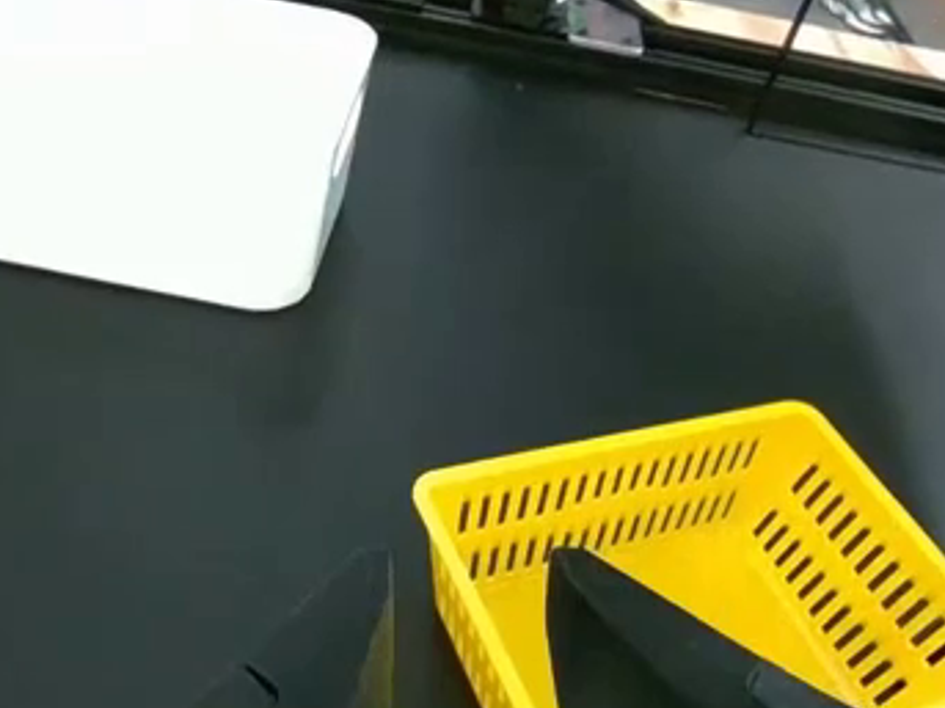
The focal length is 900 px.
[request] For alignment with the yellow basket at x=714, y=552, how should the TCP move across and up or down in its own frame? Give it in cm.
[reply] right: 10.4, down: 9.7
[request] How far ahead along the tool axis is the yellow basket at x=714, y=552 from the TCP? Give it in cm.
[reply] 20.3
